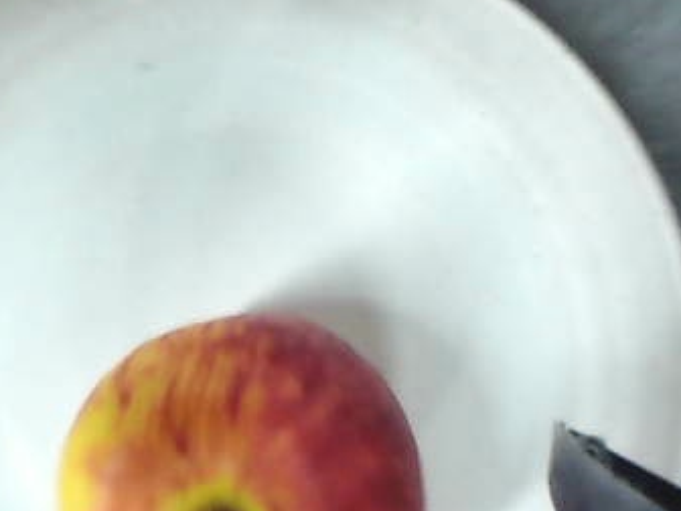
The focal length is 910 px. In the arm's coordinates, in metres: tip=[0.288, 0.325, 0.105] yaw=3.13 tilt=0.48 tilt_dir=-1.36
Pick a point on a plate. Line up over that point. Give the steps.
Plate: pixel (199, 92)
Going straight down, the gripper lands at: (270, 435)
Offset right in the picture ≈ -0.022 m
Offset up in the picture ≈ 0.077 m
Picture right, in the arm's axes = (cos(yaw), sin(yaw)) = (cos(3.13), sin(3.13)) = (-1.000, 0.012)
Picture up, in the arm's axes = (-sin(yaw), cos(yaw)) = (-0.012, -1.000)
Move = offset right × picture right + offset up × picture up = -0.022 × (-1.000, 0.012) + 0.077 × (-0.012, -1.000) = (0.021, -0.077) m
New position = tip + move = (0.288, 0.325) + (0.021, -0.077) = (0.309, 0.248) m
Length of the move = √(0.021² + (-0.077)²) = 0.080 m
Lined up before the move (within 0.02 m)? 0.080 ≥ 0.02, so no
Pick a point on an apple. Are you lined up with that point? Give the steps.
Apple: pixel (244, 497)
Going straight down, the gripper lands at: (270, 435)
Offset right in the picture ≈ -0.005 m
Offset up in the picture ≈ -0.011 m
Picture right, in the arm's axes = (cos(yaw), sin(yaw)) = (cos(3.13), sin(3.13)) = (-1.000, 0.012)
Picture up, in the arm's axes = (-sin(yaw), cos(yaw)) = (-0.012, -1.000)
Move = offset right × picture right + offset up × picture up = -0.005 × (-1.000, 0.012) + (-0.011) × (-0.012, -1.000) = (0.005, 0.011) m
New position = tip + move = (0.288, 0.325) + (0.005, 0.011) = (0.293, 0.336) m
Length of the move = √(0.005² + 0.011²) = 0.012 m
Lined up (within 0.02 m)? 0.012 < 0.02, so yes
